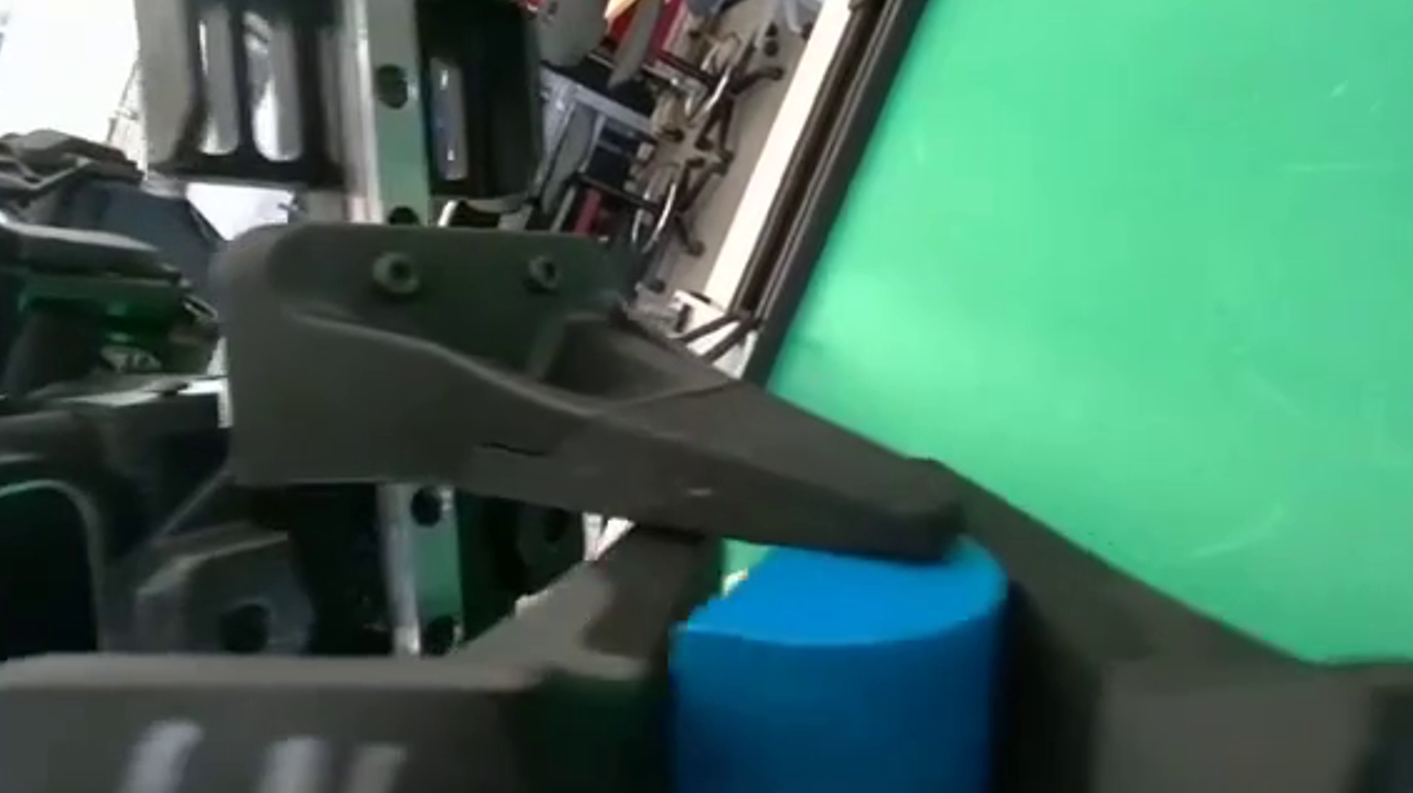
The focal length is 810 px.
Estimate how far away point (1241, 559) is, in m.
0.230
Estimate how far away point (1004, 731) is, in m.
0.071
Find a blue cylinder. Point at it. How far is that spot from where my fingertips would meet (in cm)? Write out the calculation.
Where the fingertips would meet: at (807, 491), depth ~ 10.9 cm
Blue cylinder: at (841, 649), depth ~ 5.9 cm
Forward = object depth - fingertip depth = 5.9 - 10.9 = -5.0 cm
Right of the fingertips ~ -0.2 cm
Down from the fingertips ~ 0.3 cm
Total distance = sqrt(forward**2 + right**2 + down**2) = sqrt((-5.0)**2 + (-0.2)**2 + 0.3**2) = 5.0 cm
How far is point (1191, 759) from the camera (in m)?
0.048
